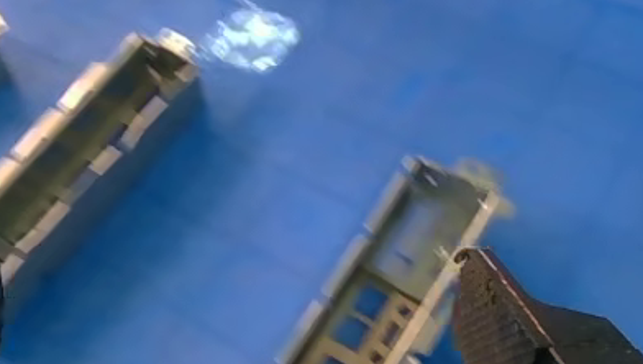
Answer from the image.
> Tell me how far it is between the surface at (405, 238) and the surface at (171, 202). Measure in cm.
8.3 cm
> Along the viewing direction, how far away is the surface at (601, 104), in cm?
28.4 cm from the camera.
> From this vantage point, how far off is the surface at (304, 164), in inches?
Approximately 10.5 in.
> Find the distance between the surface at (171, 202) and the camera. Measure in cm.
Estimated at 25.6 cm.
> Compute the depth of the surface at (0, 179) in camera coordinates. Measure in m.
The depth is 0.229 m.
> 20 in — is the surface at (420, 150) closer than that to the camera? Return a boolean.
True
